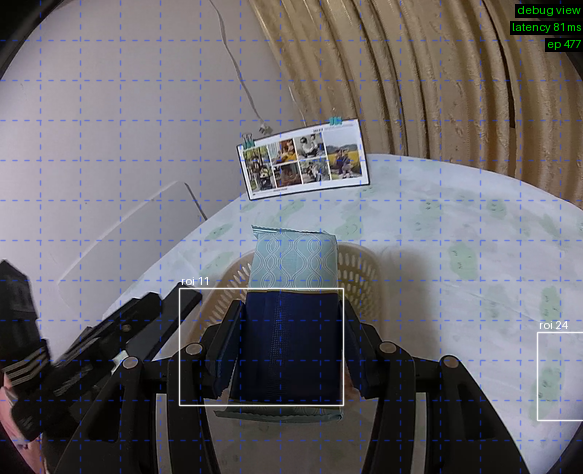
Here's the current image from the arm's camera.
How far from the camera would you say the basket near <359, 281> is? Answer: 20.4 cm.
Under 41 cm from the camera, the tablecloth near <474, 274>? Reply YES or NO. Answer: YES.
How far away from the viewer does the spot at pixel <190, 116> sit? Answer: 78.0 cm.
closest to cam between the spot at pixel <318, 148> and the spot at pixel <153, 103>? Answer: The spot at pixel <318, 148>.
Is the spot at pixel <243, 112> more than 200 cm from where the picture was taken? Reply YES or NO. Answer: NO.
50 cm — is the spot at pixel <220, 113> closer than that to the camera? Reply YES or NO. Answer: NO.
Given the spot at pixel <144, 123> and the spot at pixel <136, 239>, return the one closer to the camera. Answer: The spot at pixel <144, 123>.
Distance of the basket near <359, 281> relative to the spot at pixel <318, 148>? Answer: 34.0 cm.
